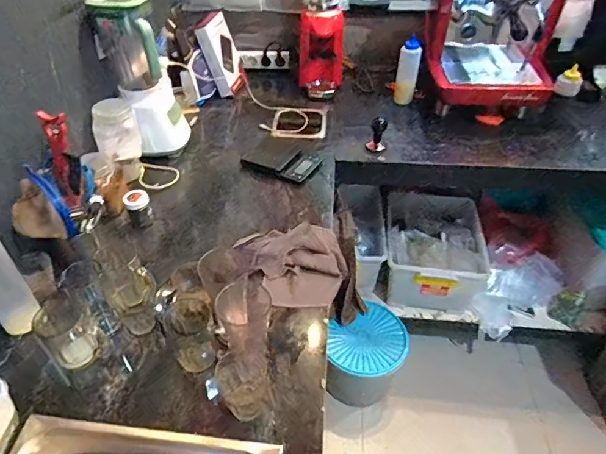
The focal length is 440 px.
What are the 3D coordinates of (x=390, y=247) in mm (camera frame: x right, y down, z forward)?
(300, 71, 1572)

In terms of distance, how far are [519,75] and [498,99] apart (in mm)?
137

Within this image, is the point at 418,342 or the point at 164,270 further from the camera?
the point at 418,342

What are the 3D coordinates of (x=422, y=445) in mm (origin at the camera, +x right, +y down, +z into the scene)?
(409, 759, 1572)

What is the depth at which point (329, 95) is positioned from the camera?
1.536m

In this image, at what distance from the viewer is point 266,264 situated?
90.8cm

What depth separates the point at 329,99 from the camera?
153.3 centimetres

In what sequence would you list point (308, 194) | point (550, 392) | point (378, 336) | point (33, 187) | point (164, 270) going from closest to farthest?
point (33, 187) < point (164, 270) < point (308, 194) < point (378, 336) < point (550, 392)

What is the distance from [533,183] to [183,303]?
4.020 feet

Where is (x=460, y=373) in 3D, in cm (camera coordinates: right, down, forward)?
(61.6, 57.9, 180.2)

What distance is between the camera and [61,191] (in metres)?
0.808

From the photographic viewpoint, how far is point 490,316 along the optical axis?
1.689 meters

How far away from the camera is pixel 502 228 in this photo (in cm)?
174.5

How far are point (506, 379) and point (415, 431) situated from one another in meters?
0.431

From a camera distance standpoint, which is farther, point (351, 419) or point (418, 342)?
point (418, 342)

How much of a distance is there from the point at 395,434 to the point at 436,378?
342mm

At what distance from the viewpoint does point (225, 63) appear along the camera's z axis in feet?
4.790

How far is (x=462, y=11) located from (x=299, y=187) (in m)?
0.720

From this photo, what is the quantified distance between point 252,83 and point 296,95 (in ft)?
0.651

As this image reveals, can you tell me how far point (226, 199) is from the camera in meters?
1.085

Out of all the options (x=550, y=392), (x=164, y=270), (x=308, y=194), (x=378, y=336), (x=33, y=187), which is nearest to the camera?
(x=33, y=187)

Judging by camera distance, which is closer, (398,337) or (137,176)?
(137,176)

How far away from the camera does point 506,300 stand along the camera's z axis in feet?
5.612
